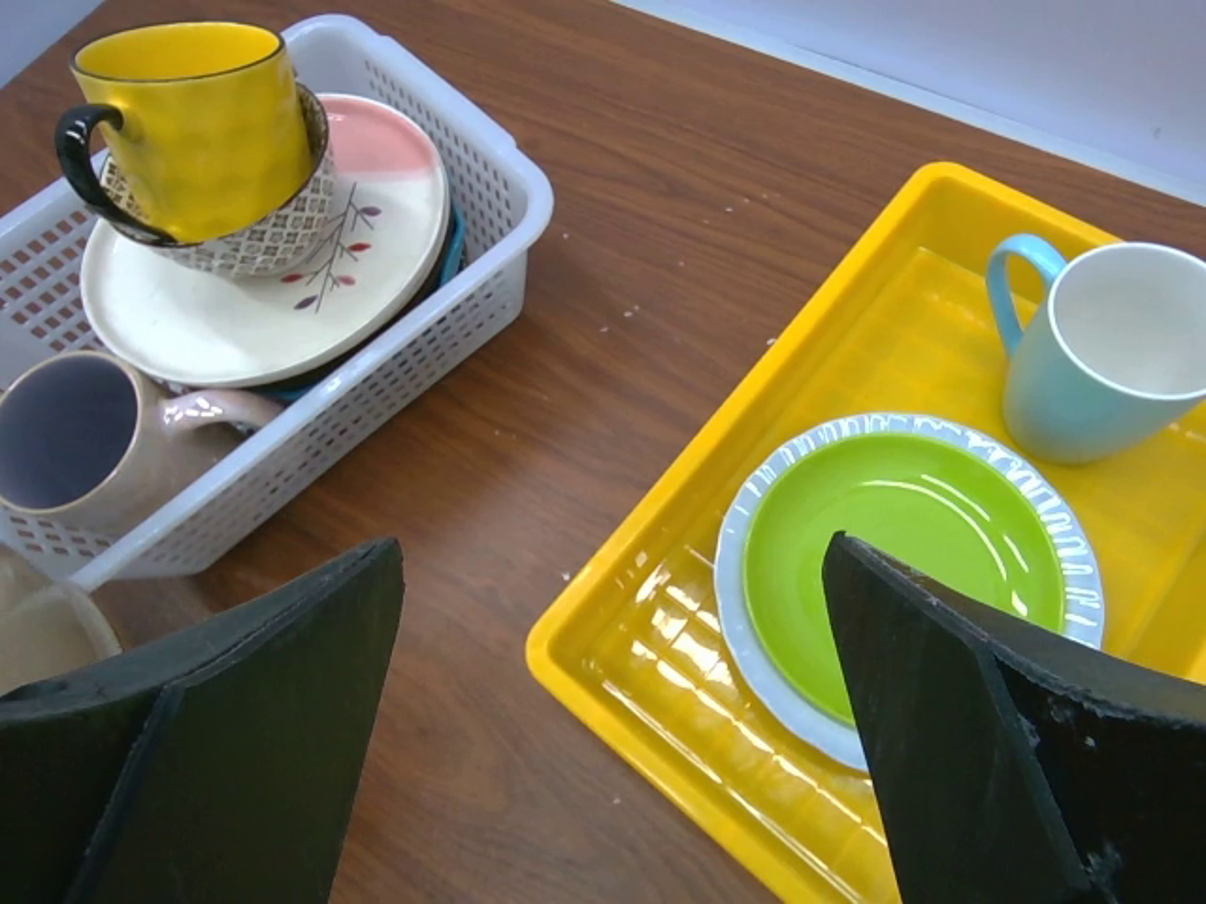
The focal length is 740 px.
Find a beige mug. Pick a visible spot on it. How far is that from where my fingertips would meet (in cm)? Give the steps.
Where the fingertips would meet: at (611, 553), depth ≈ 14.9 cm
Beige mug: at (98, 447), depth ≈ 36.6 cm
Forward = object depth - fingertip depth = 36.6 - 14.9 = 21.7 cm
Right of the fingertips ≈ -25.8 cm
Down from the fingertips ≈ -2.6 cm
Total distance = √(forward² + right² + down²) = √(21.7² + (-25.8)² + (-2.6)²) = 33.8 cm
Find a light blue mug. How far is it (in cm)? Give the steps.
Pixel: (1137, 302)
Edges: (1096, 249), (1096, 458)
Size in the image = 458 - 249 = 209 px
Physical size ≈ 10.5 cm
Depth = focal length × physical size / size in the image = 740 × 10.5 / 209 = 37.2 cm
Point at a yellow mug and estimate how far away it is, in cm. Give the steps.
Pixel: (195, 108)
Edges: (58, 159), (297, 106)
Size in the image = √((297 - 58)² + (159 - 106)²) = 245 px
Physical size ≈ 9.8 cm
Depth = focal length × physical size / size in the image = 740 × 9.8 / 245 = 29.6 cm
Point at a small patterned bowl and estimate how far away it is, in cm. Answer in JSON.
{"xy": [277, 240], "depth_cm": 36.0}
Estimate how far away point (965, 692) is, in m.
0.089
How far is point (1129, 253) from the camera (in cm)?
34.1
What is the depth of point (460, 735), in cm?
40.0
